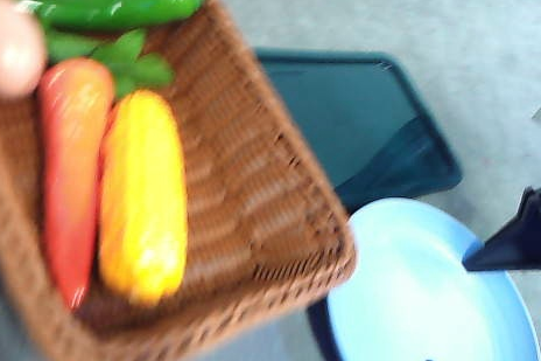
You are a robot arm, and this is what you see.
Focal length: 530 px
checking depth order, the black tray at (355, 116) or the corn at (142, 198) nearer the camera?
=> corn
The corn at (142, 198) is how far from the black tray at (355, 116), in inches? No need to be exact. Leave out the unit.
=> 11
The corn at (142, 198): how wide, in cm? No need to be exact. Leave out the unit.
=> 5
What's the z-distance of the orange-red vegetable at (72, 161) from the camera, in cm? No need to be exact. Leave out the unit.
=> 29
